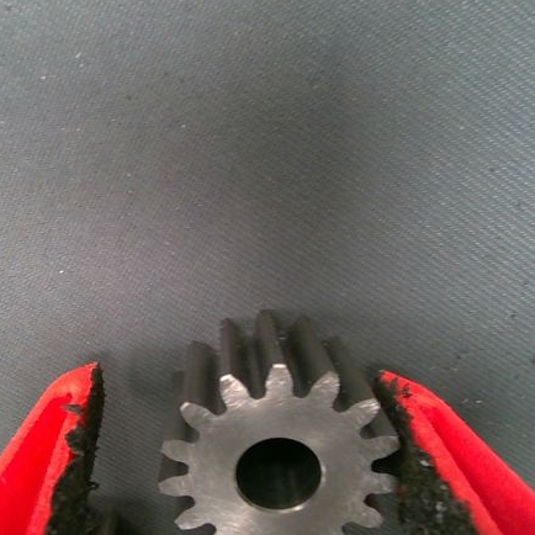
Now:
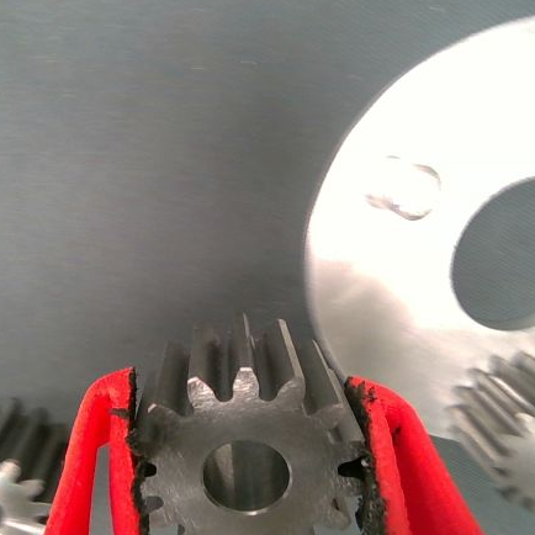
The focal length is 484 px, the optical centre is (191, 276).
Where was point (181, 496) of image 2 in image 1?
moved
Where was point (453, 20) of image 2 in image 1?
out of view
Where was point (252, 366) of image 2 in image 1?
on the gripper
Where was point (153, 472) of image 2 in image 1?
on the gripper
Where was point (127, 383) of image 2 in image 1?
on the gripper
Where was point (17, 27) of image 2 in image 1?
out of view
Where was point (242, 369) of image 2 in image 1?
on the gripper
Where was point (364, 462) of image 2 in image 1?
on the gripper
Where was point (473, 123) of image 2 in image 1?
out of view
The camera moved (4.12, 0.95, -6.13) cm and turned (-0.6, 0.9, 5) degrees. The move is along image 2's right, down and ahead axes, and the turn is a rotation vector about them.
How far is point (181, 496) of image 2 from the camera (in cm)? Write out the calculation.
In image 1: it moved, so can't triangulate
Depth by eye ≈ 8.2 cm
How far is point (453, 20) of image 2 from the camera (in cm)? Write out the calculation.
In image 1: out of view, so can't triangulate
Depth by eye ≈ 13.8 cm
